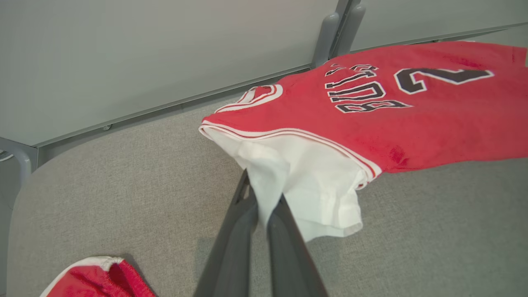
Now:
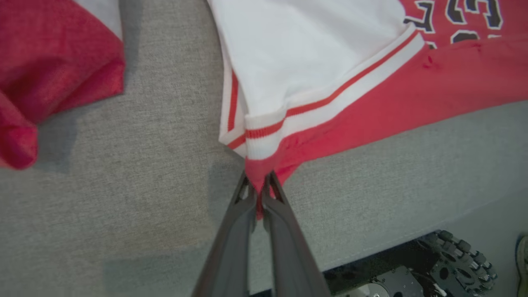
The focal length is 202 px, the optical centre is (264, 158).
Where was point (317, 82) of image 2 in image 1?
out of view
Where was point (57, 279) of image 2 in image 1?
out of view
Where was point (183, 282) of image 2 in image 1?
out of view
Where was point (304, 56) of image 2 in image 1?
out of view
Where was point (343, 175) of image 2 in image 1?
out of view
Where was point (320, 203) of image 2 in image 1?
out of view
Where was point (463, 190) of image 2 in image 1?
out of view
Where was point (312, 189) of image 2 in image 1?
out of view
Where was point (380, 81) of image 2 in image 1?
out of view
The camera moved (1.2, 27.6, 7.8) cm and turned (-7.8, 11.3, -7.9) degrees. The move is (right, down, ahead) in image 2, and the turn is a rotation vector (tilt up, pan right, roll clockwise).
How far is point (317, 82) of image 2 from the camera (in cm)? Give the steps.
Match in image 1: out of view, so can't triangulate
Depth by eye ≈ 14.1 cm
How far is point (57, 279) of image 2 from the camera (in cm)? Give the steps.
Match in image 1: out of view, so can't triangulate
Depth by eye ≈ 12.1 cm
